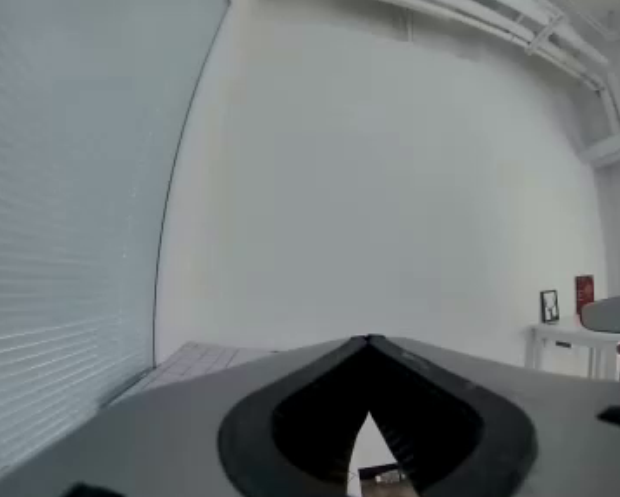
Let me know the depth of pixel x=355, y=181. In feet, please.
4.0 ft.

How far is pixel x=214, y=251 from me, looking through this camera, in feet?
The depth is 3.8 ft.

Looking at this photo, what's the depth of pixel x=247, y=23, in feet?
The depth is 4.0 ft.

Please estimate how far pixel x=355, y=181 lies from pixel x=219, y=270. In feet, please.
My estimate is 2.4 ft.

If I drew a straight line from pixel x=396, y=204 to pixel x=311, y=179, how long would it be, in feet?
It's about 1.4 ft.

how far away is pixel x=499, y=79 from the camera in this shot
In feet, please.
4.5 ft.

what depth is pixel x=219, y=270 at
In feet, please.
Looks like 3.8 ft.

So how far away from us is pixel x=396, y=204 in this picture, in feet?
4.0 ft from the camera.

